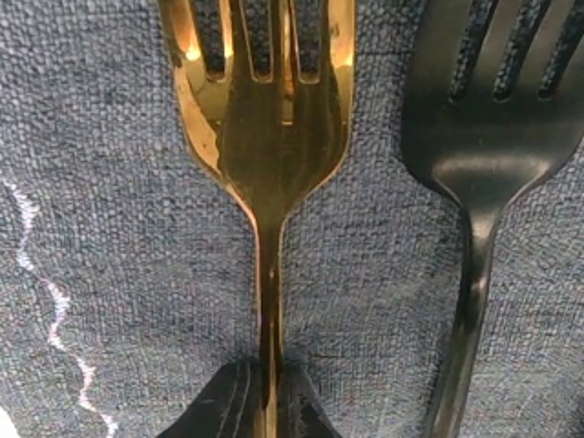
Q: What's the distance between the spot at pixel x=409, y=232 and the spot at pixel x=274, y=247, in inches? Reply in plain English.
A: From the spot at pixel x=409, y=232 to the spot at pixel x=274, y=247 it is 0.9 in.
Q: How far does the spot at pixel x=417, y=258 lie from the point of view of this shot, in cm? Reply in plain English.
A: The spot at pixel x=417, y=258 sits 12.2 cm from the camera.
